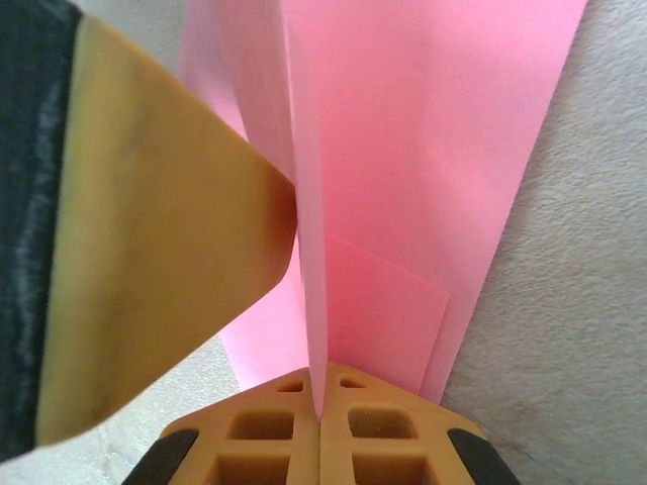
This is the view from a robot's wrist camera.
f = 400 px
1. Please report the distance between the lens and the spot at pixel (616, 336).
2.5 inches
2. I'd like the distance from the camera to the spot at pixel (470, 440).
2.4 inches
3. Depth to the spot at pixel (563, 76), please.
2.5 inches
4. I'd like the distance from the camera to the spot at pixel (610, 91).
2.4 inches
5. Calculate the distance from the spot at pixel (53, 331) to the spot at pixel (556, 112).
2.9 inches
